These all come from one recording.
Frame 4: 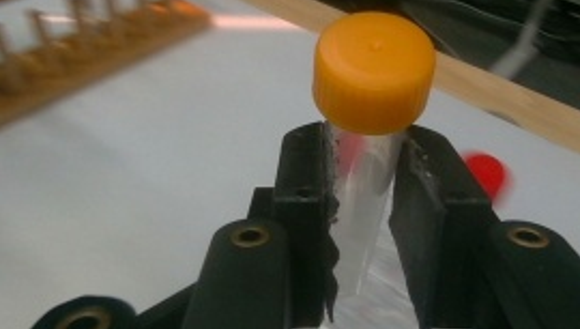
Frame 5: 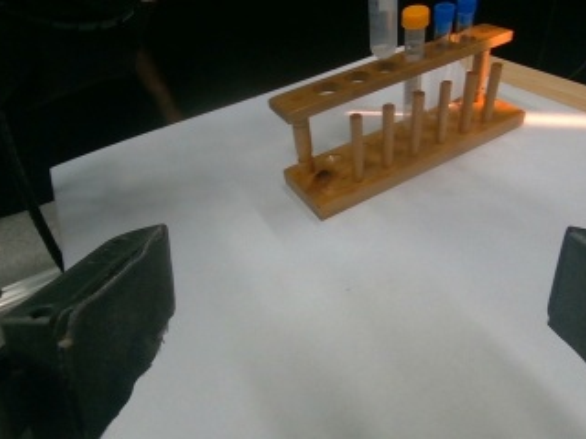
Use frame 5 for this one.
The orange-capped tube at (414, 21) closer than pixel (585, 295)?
no

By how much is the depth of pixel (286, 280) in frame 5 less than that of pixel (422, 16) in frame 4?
1556 mm

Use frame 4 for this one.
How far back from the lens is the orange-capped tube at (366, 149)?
82 mm

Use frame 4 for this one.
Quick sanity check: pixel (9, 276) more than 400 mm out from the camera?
no

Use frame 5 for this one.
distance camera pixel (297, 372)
231 mm

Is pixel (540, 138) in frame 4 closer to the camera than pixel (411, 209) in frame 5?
no

